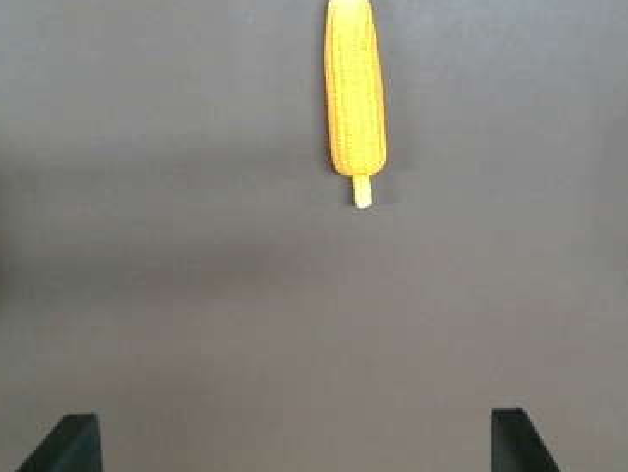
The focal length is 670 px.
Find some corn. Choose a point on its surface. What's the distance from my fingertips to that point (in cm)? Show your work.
Where the fingertips would meet: pixel (298, 419), depth ≈ 16.4 cm
Corn: pixel (350, 55), depth ≈ 54.6 cm
Forward = object depth - fingertip depth = 54.6 - 16.4 = 38.2 cm
Right of the fingertips ≈ 1.8 cm
Down from the fingertips ≈ -16.0 cm
Distance = √(forward² + right² + down²) = √(38.2² + 1.8² + (-16.0)²) = 41.5 cm
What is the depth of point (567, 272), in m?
0.62
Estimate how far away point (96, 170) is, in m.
0.61
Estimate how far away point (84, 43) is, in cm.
58.9
